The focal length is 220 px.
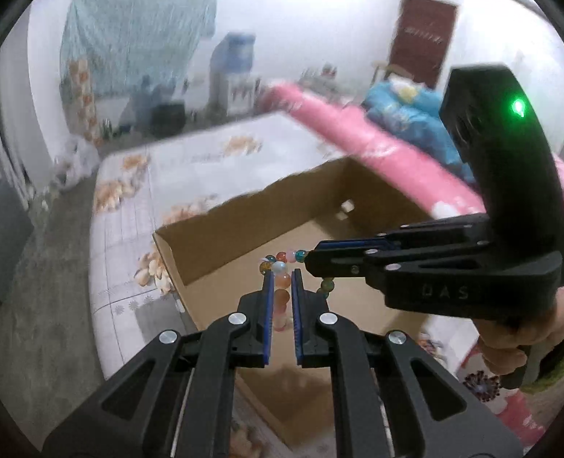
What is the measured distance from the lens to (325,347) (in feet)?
0.233

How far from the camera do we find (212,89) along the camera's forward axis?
169.1 centimetres

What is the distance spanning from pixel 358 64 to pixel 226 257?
285.9cm

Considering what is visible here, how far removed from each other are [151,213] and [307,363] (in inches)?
14.83

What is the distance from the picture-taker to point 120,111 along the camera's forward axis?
1.319 m

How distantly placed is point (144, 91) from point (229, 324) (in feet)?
6.467

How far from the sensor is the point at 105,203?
0.346 metres

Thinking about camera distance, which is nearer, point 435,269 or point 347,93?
point 435,269

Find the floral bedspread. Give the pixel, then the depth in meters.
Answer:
(208, 161), 0.473 meters

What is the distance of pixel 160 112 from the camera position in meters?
1.327

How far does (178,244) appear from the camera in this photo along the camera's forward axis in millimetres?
224

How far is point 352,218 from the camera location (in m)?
0.389

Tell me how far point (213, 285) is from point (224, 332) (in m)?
0.226

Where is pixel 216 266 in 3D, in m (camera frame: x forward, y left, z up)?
(0.294, 0.090, -0.052)

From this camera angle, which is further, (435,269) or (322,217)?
(322,217)

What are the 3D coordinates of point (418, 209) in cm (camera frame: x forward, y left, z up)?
(27.2, -19.3, 2.6)

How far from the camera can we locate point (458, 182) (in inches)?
20.55

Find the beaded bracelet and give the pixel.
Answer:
[281,268]

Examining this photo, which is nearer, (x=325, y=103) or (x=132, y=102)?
(x=325, y=103)
